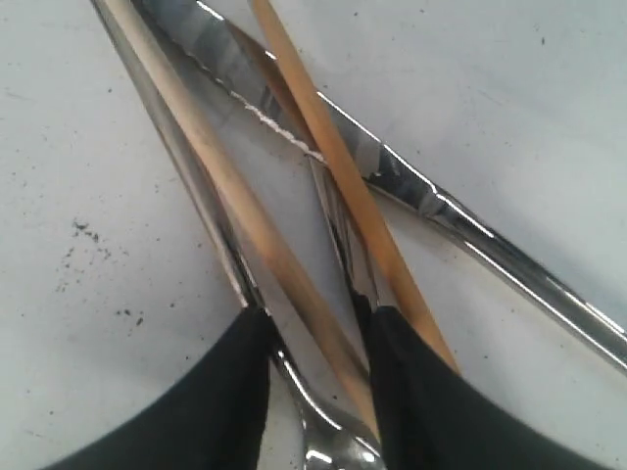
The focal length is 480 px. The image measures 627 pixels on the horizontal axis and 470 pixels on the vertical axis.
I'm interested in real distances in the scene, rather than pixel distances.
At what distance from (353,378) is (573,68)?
0.375 ft

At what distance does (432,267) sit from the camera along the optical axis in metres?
0.14

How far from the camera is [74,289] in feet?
0.41

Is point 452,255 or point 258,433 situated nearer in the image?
point 258,433

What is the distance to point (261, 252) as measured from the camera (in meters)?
0.13

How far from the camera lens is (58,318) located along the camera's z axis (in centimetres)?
12.3

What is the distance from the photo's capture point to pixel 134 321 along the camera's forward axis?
0.412ft

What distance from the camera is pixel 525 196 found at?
0.14m

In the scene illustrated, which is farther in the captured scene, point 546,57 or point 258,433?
point 546,57

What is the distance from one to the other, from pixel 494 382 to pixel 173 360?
0.09 meters

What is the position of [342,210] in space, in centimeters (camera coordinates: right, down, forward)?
(0.8, -0.1, 13.3)

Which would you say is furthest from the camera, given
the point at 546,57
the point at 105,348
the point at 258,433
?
the point at 546,57

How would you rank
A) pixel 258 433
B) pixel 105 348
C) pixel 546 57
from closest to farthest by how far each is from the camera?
1. pixel 258 433
2. pixel 105 348
3. pixel 546 57

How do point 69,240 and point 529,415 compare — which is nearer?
point 69,240

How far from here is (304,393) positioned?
132mm

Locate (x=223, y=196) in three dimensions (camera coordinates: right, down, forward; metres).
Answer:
(-0.024, -0.005, 0.129)

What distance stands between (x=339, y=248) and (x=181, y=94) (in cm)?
5.9

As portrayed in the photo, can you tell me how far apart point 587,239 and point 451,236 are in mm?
44

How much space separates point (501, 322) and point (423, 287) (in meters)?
0.03

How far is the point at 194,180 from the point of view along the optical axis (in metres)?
0.13

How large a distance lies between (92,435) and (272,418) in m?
0.04

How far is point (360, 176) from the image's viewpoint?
0.13 metres

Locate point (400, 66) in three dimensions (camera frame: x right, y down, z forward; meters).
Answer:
(0.025, -0.043, 0.140)
